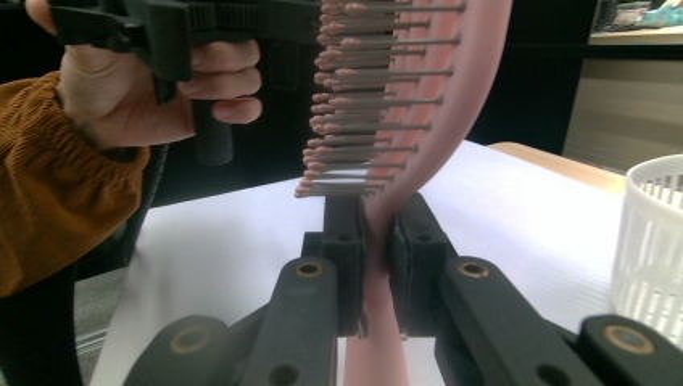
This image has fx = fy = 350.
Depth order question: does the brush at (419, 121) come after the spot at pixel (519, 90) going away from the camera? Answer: No
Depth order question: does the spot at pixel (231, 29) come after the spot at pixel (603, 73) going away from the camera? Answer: No
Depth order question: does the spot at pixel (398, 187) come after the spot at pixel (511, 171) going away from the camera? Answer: No
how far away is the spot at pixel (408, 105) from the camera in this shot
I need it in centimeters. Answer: It's roughly 7.6 centimetres from the lens.
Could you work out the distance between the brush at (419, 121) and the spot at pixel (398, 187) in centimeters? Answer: 1.7 centimetres
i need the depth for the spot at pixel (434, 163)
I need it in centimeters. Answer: Roughly 7.9 centimetres.
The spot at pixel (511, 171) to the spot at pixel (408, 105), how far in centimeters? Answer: Looks like 44.0 centimetres.
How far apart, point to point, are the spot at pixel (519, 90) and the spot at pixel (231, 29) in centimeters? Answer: Estimated: 124.6 centimetres.
